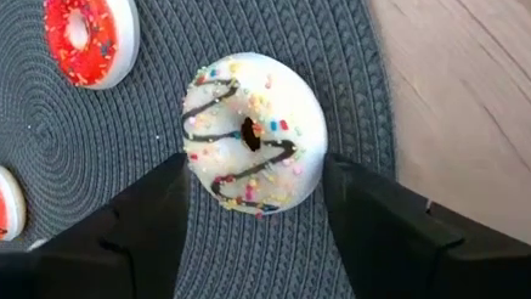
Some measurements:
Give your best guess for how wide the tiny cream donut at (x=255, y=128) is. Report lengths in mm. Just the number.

40

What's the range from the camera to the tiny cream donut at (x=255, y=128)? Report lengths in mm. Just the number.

107

